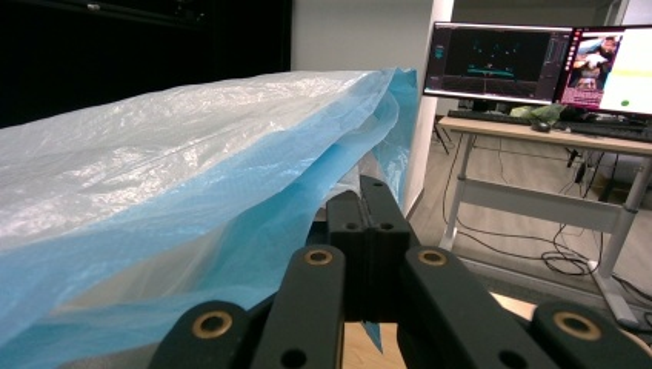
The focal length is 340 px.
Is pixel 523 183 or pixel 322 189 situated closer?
pixel 322 189

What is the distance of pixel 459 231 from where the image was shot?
204.8 cm

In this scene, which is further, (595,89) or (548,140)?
(595,89)

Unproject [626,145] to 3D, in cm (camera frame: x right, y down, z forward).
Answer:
(107.9, -13.9, 118.8)

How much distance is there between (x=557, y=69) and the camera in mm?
1505

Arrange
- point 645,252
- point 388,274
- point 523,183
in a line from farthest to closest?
point 523,183 → point 645,252 → point 388,274

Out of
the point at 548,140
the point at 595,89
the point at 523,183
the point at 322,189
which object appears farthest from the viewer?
the point at 523,183

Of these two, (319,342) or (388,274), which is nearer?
(319,342)

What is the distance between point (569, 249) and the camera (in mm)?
1900

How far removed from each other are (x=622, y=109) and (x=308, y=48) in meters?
1.467

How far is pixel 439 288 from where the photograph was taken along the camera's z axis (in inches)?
2.41

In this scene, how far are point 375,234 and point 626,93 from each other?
6.075 ft

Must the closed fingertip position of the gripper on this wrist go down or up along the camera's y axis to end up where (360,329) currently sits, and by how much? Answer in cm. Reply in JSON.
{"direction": "down", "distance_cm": 17.7}

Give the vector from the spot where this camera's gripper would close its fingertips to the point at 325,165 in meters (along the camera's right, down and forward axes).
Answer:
(-0.009, -0.013, 0.011)

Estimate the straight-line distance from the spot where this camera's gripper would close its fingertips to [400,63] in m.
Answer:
1.706

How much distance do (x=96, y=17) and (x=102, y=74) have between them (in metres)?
0.173

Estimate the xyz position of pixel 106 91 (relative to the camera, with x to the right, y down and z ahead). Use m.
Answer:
(-0.750, -0.318, 1.141)

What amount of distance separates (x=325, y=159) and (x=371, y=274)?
59 millimetres

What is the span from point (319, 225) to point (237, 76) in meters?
1.598

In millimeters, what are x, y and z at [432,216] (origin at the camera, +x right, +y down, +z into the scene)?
(713, 212, 2212)

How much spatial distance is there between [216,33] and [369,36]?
0.741 metres

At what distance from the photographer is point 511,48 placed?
1538 millimetres

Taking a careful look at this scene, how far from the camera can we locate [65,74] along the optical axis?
1014 millimetres

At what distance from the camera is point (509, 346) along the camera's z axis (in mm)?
48

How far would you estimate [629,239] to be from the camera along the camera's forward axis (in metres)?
2.089

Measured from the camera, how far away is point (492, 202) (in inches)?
69.16

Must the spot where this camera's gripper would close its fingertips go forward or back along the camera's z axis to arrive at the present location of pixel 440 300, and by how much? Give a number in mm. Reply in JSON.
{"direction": "back", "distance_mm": 55}
